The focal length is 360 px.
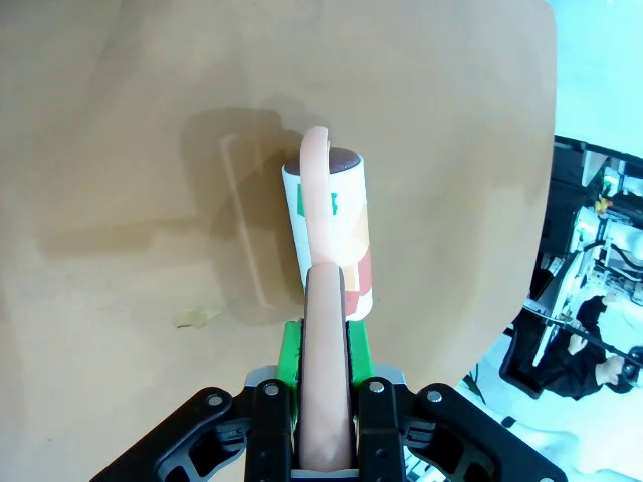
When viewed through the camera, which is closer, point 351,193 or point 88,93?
point 88,93

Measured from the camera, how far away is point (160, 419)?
0.19 m

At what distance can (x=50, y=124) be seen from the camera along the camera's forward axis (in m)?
0.11

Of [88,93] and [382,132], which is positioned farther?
[382,132]

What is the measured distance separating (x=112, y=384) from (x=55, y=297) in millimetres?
60

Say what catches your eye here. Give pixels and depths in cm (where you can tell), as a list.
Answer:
- lint roller [337, 236]
- table [122, 151]: 13.7 cm
- small tan scrap [198, 319]: 19.1 cm

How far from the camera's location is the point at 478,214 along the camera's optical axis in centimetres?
37.4

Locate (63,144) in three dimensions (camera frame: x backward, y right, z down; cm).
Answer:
(-11.9, -10.5, -4.2)

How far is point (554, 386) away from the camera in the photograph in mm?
1787

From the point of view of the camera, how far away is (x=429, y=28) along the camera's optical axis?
0.23 m

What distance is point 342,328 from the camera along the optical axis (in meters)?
0.13

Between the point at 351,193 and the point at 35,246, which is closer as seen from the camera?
the point at 35,246

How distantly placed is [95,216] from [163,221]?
33mm

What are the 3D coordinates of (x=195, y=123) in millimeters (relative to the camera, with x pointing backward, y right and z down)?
(-155, -58, -57)

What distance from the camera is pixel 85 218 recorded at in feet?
0.45

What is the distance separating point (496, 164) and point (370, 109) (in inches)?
8.86

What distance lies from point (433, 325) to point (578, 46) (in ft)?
3.25

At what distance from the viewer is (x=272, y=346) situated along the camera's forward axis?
0.24 meters
